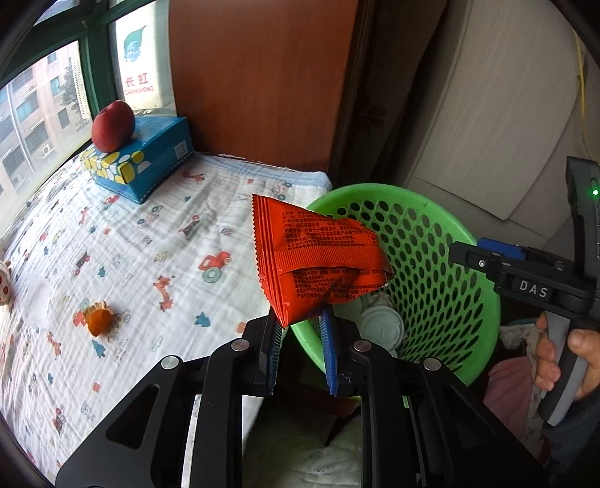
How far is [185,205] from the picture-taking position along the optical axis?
0.32 m

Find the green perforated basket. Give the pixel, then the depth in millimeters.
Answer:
[443,262], 303 millimeters

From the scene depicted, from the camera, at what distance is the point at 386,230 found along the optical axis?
13.51 inches

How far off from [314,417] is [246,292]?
1.160 ft

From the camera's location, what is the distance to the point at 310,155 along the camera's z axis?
1.166 feet

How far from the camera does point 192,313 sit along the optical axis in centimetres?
22.2

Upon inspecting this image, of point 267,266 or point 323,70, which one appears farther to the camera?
point 323,70

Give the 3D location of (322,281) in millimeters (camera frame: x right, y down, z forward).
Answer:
(9, 16, 96)

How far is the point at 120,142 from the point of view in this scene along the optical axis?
10.66 inches

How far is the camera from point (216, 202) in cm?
32.8

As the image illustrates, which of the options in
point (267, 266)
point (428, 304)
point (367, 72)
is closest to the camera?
point (267, 266)

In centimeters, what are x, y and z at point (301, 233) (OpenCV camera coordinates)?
(0.0, -0.4, 10.3)

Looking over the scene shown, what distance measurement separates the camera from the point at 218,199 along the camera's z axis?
33.1cm

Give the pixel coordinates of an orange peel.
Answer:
[98, 319]

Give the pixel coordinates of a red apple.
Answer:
(112, 125)

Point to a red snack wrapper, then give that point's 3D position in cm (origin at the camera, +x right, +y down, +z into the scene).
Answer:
[315,258], at (0.6, 0.7, 9.8)

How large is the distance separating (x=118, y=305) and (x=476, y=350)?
1.379 ft

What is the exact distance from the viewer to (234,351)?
0.235 feet

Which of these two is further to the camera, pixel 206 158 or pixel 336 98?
pixel 206 158

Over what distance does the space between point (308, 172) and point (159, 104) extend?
0.82 metres

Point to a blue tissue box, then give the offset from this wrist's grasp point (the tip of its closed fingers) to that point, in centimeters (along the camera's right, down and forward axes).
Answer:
(149, 161), offset (-24.4, -16.5, 16.5)

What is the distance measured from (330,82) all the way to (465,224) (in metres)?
0.61

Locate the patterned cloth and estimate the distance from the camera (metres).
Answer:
[149, 270], 0.249 metres
